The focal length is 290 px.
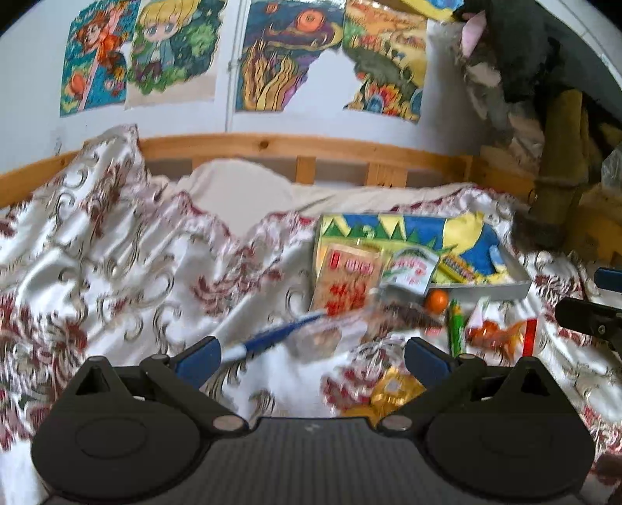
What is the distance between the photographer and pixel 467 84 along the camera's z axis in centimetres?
62.1

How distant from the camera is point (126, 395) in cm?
6.1

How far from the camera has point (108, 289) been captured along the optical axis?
0.323 meters

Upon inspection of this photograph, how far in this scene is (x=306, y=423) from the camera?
60 mm

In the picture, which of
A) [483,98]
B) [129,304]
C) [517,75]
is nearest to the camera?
[129,304]

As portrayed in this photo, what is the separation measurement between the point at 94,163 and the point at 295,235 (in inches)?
16.18

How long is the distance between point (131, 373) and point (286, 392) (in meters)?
0.186

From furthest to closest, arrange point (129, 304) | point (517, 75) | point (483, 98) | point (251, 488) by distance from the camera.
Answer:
point (483, 98)
point (517, 75)
point (129, 304)
point (251, 488)

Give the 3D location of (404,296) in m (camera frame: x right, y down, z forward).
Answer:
(0.118, 0.034, 0.363)

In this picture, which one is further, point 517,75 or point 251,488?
point 517,75

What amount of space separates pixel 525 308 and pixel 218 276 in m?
0.494

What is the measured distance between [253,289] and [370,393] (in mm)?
186

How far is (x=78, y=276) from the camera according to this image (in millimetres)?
266

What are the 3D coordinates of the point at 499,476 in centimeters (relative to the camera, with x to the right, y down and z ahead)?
(3.5, 3.9, 3.6)

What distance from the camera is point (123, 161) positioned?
39.9 cm

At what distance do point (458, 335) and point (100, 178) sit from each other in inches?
22.03

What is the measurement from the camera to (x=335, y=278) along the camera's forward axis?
0.354 meters

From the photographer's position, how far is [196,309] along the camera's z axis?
31.4cm

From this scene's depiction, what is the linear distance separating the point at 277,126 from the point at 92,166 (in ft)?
1.533

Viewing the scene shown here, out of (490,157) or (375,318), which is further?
(490,157)

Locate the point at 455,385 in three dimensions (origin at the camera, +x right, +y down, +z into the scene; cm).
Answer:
(4.2, 3.4, 7.3)

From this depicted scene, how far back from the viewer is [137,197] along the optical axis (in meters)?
0.449
